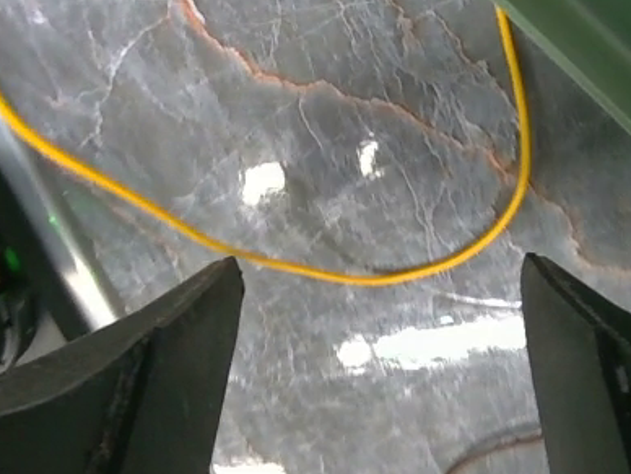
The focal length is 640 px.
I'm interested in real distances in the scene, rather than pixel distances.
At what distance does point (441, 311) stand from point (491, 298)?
0.048ft

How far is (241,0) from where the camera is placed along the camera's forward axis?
147mm

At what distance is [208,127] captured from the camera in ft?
0.544

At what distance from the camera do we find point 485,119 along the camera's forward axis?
147mm

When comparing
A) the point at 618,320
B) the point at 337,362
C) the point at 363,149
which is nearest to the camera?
the point at 618,320

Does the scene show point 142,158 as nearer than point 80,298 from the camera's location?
Yes

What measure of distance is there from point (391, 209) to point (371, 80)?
1.36 inches

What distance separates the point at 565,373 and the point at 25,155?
0.499 ft

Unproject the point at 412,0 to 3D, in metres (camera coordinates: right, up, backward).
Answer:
(0.021, 0.052, -0.137)

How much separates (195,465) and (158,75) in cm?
9.3

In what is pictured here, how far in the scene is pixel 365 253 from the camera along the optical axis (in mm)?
174

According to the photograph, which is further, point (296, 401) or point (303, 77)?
point (296, 401)

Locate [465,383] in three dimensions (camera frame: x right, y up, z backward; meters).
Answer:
(0.045, -0.043, -0.189)

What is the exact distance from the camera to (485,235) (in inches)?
6.33

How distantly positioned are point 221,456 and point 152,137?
11.9 centimetres

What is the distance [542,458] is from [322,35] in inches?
5.69

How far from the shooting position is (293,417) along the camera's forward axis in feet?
0.699

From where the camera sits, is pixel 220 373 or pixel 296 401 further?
pixel 296 401

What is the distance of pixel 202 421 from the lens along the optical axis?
0.124 meters

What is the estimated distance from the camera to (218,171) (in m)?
0.172

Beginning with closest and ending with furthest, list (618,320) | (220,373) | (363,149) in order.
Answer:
1. (618,320)
2. (220,373)
3. (363,149)

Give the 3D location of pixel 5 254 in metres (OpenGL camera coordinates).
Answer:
(-0.086, -0.005, -0.187)

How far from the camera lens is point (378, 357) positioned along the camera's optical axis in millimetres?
192
